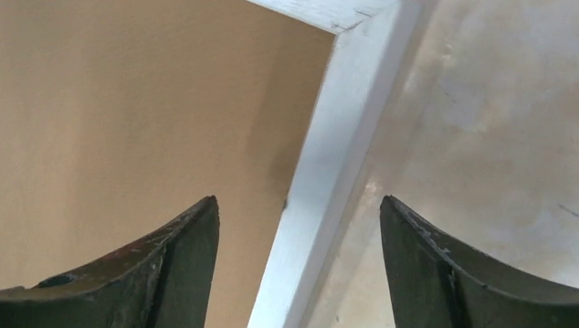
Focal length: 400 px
Looking through the camera, the surface at (104, 107) is about 8.8 inches away.
Looking through the camera, the surface at (412, 47) is about 5.7 inches away.
Looking through the camera, the surface at (427, 40) is about 5.6 inches away.
Looking through the camera, the surface at (183, 280) is about 4.2 inches away.
